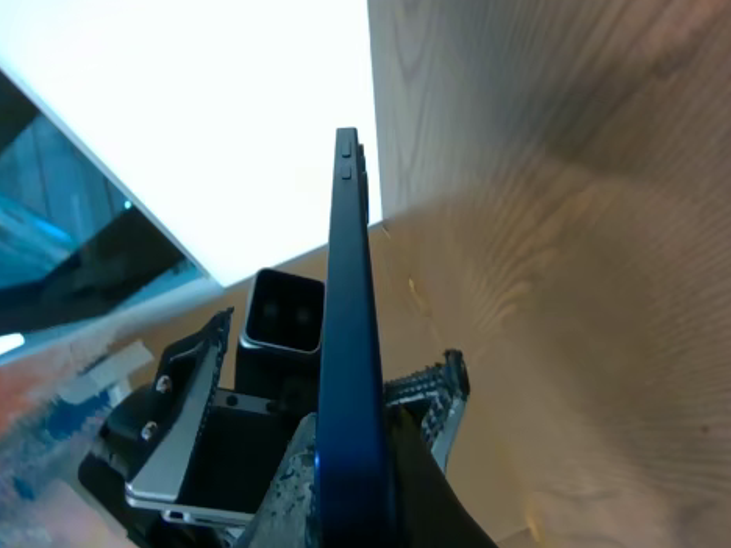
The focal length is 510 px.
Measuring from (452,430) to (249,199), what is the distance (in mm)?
649

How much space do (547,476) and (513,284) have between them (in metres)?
0.301

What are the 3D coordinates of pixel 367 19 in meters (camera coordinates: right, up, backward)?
(0.002, 0.286, -0.565)

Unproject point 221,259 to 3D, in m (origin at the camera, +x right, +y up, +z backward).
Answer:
(-0.262, 0.025, -0.905)

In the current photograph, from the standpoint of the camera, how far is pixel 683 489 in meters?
0.339

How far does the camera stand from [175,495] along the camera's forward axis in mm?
181

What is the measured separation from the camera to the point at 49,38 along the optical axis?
43.8cm

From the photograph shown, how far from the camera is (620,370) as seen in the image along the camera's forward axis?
355 millimetres

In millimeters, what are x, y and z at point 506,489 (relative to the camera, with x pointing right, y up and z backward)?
(234, -359, -855)

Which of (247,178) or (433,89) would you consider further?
(247,178)

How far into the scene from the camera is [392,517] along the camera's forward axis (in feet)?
0.204

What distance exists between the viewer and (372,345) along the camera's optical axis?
0.085 m

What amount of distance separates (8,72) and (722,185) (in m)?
0.557

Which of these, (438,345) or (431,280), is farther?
(438,345)

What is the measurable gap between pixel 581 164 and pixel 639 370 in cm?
13.8

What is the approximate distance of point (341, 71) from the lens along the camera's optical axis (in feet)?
2.018

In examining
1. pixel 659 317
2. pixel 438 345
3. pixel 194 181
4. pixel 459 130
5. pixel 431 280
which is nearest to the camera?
pixel 659 317

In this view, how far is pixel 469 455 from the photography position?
2.878 feet

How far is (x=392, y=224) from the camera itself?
955 millimetres

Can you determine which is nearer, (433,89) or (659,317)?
(659,317)

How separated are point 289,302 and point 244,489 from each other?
100mm

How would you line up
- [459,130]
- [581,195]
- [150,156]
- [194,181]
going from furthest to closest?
[194,181] → [150,156] → [459,130] → [581,195]

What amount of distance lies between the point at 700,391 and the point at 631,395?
0.253 feet
